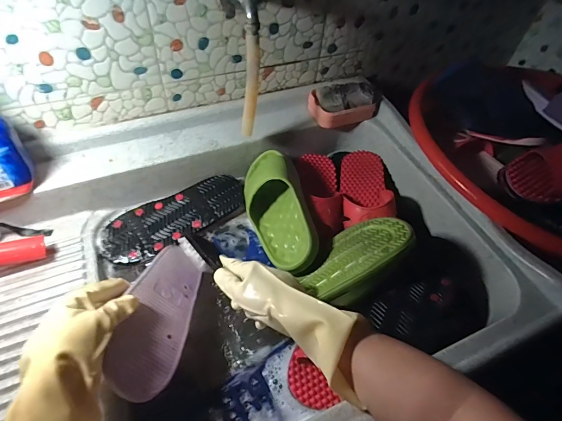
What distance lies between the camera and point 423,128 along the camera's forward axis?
63.6cm

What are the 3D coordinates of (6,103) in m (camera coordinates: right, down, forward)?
(-0.395, -0.154, 0.511)

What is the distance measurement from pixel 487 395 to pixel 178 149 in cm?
54.3

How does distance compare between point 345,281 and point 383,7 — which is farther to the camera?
point 383,7

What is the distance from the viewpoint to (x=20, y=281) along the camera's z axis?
0.508 m

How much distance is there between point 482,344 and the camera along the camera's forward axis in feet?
1.455

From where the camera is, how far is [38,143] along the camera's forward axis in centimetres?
56.3

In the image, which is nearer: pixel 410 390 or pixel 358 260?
pixel 410 390

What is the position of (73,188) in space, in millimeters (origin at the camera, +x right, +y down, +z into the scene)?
(-328, -35, 560)

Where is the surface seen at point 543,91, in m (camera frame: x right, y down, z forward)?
(0.466, -0.211, 0.629)

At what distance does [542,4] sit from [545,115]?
36.3 centimetres

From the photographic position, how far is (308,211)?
22.39 inches

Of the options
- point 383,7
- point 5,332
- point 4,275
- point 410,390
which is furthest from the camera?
point 383,7

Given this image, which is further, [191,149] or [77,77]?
[191,149]

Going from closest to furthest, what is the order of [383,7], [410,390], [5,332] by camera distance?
[410,390] < [5,332] < [383,7]

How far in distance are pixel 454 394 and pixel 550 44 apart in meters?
0.853

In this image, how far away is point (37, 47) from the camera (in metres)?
0.473

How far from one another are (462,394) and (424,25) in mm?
685

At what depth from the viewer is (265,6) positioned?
1.821 feet

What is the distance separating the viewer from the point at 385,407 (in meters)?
0.357

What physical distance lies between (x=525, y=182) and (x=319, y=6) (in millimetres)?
434

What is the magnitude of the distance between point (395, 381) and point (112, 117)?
56.8 cm

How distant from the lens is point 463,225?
57.5cm
